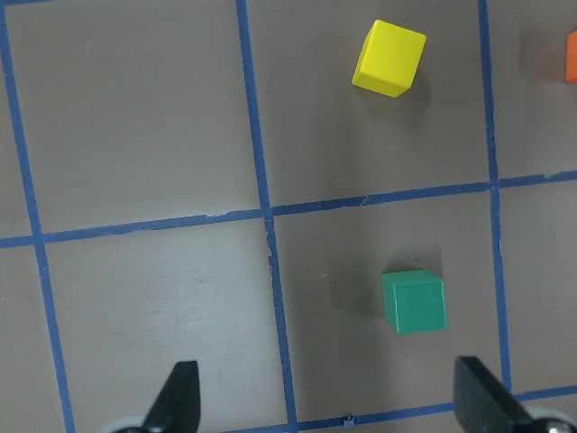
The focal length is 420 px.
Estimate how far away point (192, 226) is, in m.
0.44
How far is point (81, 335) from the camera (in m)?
0.44
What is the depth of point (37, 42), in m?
0.41
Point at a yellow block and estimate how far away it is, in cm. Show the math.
Pixel: (391, 51)
Opposite edges: (378, 92), (399, 27)
Apparent size = sqrt((399 - 378)**2 + (92 - 27)**2) = 68 px
Real size ~ 6.1 cm
Distance from the camera = focal length * real size / apparent size = 420 * 6.1 / 68 = 37.7 cm
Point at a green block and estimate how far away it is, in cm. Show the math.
Pixel: (413, 297)
Opposite edges: (411, 270), (417, 331)
Apparent size = sqrt((417 - 411)**2 + (331 - 270)**2) = 61 px
Real size ~ 6.2 cm
Distance from the camera = focal length * real size / apparent size = 420 * 6.2 / 61 = 42.7 cm
